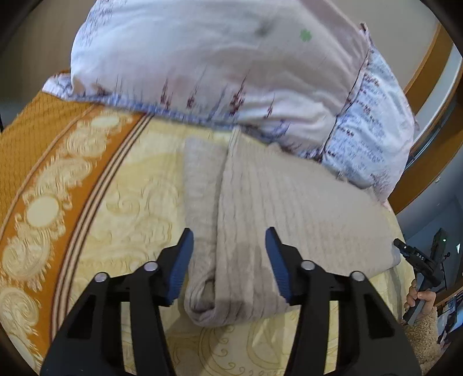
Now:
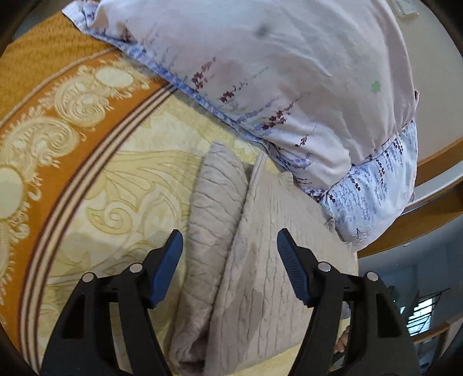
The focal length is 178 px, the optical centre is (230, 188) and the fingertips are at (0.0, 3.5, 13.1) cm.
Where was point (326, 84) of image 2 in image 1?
[258, 56]
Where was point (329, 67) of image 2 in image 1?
[252, 42]
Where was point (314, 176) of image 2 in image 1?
[300, 137]
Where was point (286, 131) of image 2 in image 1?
[250, 109]
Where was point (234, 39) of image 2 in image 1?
[173, 60]
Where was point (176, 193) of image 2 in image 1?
[170, 179]
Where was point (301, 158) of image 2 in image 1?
[277, 126]
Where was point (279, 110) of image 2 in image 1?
[233, 94]
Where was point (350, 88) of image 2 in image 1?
[281, 48]
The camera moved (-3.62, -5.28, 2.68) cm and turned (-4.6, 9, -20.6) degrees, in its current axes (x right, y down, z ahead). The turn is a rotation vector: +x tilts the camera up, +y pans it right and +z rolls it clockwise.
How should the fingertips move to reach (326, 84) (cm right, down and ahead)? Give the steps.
Same point in image 1: (258, 56)
Lens distortion: too large to triangulate
Depth by eye ≈ 15.2 cm
Right of the camera ≈ 10.6 cm
Down from the camera ≈ -11.6 cm
From the fingertips = (right, down, depth) - fingertips = (10.6, -11.6, 15.2) - (0.0, 3.5, 13.1) = (10.6, -15.1, 2.1) cm
Would closing now pinch that exact spot? no
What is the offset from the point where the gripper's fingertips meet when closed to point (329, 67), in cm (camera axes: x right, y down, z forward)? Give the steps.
Same point in image 1: (252, 42)
Lens distortion: too large to triangulate
Depth by eye ≈ 13.4 cm
Right of the camera ≈ 10.5 cm
Down from the camera ≈ -12.8 cm
From the fingertips = (right, down, depth) - fingertips = (10.5, -12.8, 13.4) - (0.0, 3.5, 13.1) = (10.5, -16.3, 0.3) cm
Would closing now pinch that exact spot? no
